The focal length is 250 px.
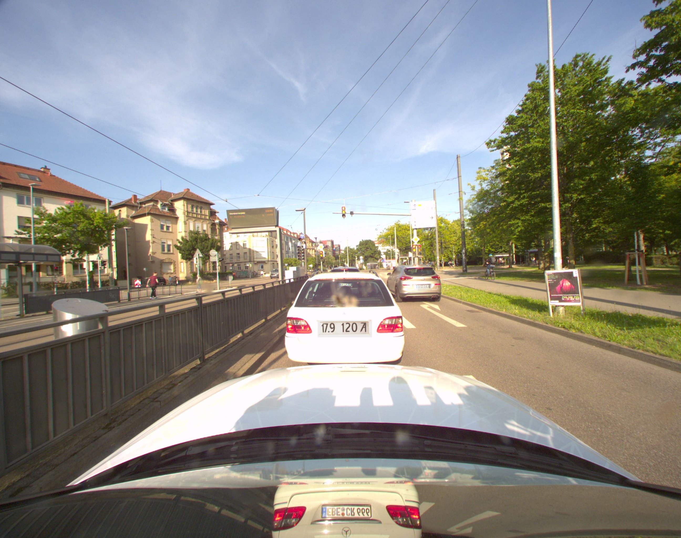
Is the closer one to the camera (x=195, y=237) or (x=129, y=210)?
(x=195, y=237)

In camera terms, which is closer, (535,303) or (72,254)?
(535,303)

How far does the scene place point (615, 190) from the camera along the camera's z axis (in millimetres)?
12338

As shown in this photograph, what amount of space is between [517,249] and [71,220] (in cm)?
4167

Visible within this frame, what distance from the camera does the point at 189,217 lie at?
48.2 m

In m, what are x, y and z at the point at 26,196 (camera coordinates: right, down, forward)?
(-39.52, -8.67, 31.60)

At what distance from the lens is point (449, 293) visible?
1274cm

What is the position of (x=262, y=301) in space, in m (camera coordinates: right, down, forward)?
(-2.06, 0.83, 6.38)

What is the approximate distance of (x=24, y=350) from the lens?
5858 millimetres

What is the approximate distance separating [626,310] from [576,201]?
33.6ft

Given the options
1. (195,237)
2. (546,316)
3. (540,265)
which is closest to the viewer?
(546,316)

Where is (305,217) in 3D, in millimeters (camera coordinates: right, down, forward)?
(-2220, -2730, 14241)

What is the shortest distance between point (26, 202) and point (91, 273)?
1347 cm

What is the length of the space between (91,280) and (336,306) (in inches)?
1554

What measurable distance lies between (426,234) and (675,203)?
40709mm

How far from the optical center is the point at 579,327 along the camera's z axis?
5346mm

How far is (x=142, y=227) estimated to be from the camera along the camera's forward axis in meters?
44.6

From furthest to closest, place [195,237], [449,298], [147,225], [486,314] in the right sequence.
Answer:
[147,225] > [195,237] > [449,298] > [486,314]

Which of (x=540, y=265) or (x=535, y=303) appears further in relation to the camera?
(x=540, y=265)

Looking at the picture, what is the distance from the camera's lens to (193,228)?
48.9 meters

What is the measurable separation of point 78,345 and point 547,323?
36.9 ft

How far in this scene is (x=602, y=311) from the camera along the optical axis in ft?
20.8

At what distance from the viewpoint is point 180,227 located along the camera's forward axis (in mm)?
47304
